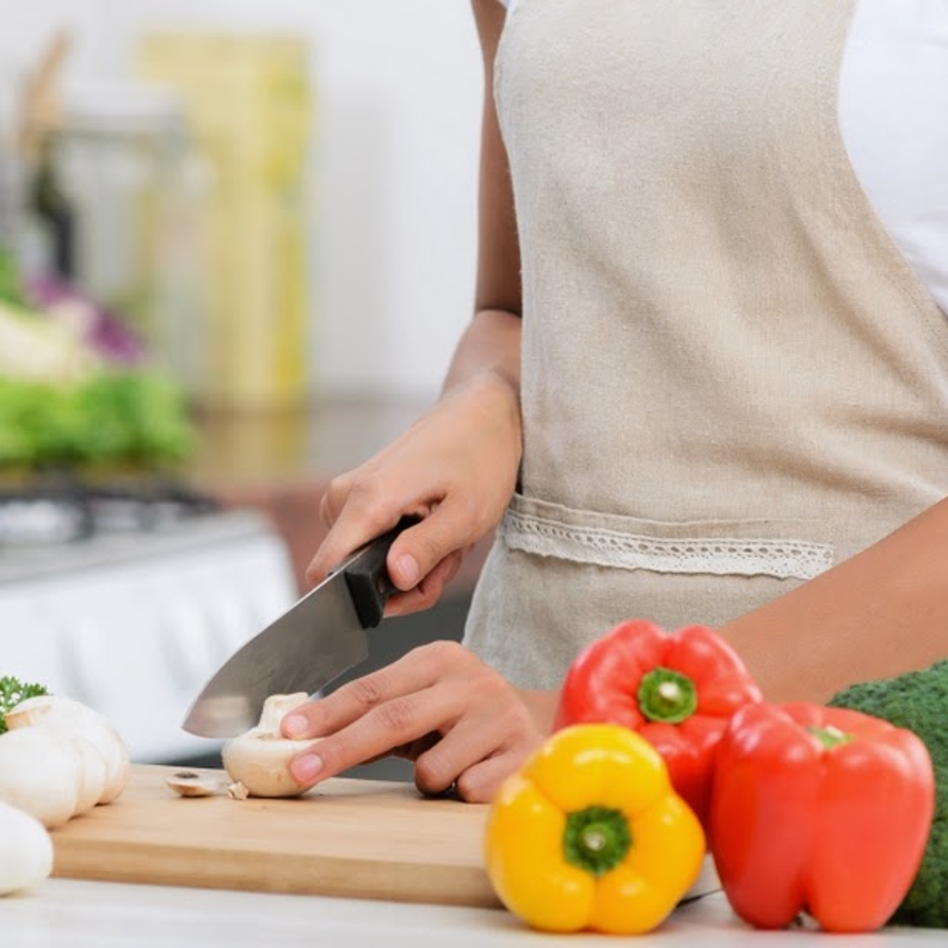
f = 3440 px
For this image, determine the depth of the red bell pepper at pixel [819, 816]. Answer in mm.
Its depth is about 1363 mm.

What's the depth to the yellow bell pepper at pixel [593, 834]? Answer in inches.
Maybe 53.4 in.

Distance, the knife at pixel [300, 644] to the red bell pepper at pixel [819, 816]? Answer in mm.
Looks like 390 mm.

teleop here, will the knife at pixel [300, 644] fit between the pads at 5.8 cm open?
Yes

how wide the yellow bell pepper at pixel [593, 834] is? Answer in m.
Roughly 0.081 m.

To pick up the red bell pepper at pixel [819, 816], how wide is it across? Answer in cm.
About 9.1 cm.

